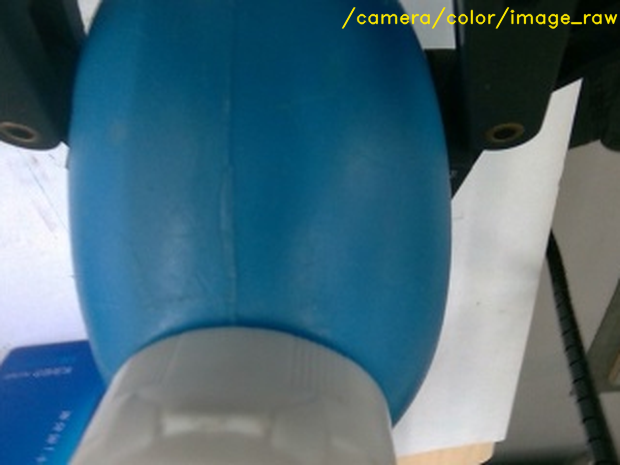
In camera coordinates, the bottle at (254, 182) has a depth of 5.9 cm.
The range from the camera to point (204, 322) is 6.0 cm.
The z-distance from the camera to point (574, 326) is 23.8 cm.
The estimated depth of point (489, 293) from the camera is 29.5 cm.
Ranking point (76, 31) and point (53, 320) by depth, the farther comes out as point (53, 320).
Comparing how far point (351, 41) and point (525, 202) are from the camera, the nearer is point (351, 41).
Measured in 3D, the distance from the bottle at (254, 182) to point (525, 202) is 23.9 cm.
